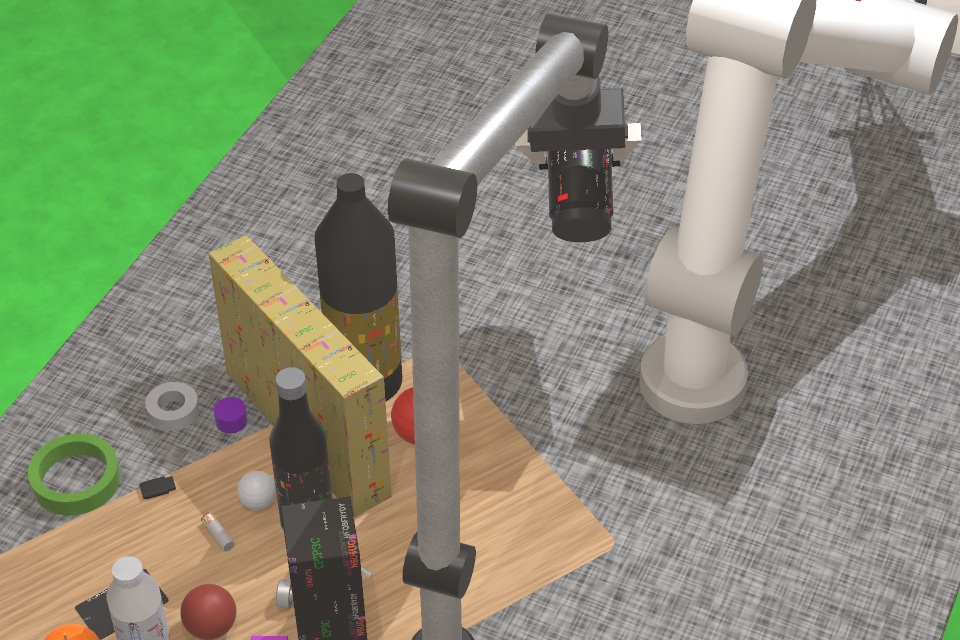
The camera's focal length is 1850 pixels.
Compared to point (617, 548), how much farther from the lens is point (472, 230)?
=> 0.36 meters
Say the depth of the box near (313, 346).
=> 1.96 meters
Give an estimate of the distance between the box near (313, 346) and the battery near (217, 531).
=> 0.24 meters
